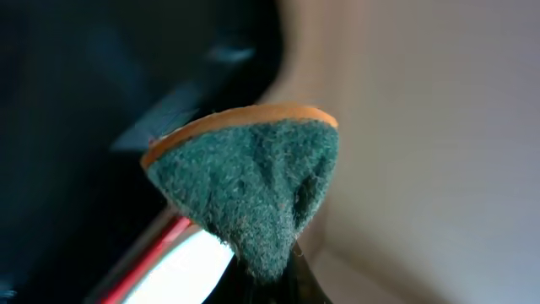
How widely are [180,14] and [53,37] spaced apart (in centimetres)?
7.0

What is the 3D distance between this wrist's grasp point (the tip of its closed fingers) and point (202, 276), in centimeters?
26.6

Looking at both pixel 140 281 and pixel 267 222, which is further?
pixel 140 281

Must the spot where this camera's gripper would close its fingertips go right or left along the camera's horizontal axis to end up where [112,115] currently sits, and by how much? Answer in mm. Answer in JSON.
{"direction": "left", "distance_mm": 89}

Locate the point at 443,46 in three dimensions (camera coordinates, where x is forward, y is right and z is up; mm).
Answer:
(361, 230, 142)

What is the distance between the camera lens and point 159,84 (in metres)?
0.172

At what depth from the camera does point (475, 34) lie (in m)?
0.330

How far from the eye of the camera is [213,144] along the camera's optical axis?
0.071 meters

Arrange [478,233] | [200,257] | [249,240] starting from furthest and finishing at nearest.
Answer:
[478,233]
[200,257]
[249,240]

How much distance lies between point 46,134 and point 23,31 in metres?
0.047

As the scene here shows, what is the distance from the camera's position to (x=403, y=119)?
48.3 cm

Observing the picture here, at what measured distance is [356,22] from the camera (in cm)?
40.5

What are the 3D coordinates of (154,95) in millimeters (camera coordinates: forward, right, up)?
(173, -73, 36)

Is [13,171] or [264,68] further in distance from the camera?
[264,68]

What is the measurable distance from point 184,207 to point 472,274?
2.873 ft

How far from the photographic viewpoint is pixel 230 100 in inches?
8.08

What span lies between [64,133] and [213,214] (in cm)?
11.8

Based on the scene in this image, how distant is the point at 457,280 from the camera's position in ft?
2.474

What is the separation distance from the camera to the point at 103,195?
171 millimetres

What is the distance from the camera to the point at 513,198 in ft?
1.501

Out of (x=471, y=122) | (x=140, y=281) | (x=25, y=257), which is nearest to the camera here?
(x=25, y=257)

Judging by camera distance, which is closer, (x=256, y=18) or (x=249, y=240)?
(x=249, y=240)

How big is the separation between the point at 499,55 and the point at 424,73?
87 millimetres

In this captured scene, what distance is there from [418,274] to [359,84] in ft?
2.306

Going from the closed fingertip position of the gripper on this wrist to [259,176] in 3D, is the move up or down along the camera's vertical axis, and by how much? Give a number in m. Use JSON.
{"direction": "up", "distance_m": 0.028}

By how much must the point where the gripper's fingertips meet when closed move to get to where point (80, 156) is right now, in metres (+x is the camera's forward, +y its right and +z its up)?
(0.054, -0.104, 0.032)

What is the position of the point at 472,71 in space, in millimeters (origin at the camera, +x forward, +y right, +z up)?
(360, 269, 108)
